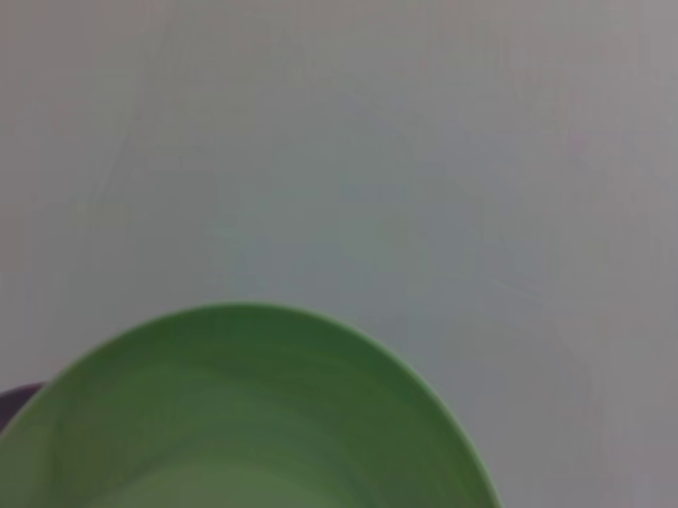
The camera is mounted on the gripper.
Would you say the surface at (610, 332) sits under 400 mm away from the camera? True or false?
False
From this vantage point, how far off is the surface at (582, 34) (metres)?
0.630 m
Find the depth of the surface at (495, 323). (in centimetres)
56.8 cm
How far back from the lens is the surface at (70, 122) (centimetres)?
68.9 cm
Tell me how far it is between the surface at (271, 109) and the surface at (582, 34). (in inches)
12.4 in
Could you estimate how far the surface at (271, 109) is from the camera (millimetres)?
659 mm
